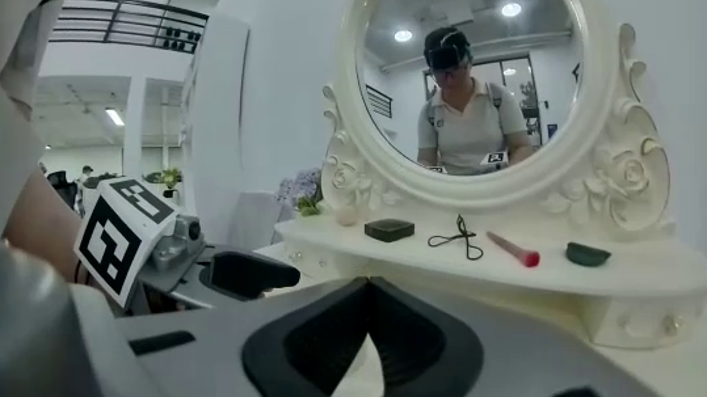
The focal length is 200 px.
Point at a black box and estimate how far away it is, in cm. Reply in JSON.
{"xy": [391, 229], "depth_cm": 29.4}
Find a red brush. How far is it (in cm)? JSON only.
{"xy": [513, 250], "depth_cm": 20.1}
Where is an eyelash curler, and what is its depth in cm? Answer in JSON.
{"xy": [463, 233], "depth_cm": 27.2}
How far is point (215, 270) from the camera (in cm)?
15.7
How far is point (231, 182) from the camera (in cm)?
84.7
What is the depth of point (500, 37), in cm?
25.9
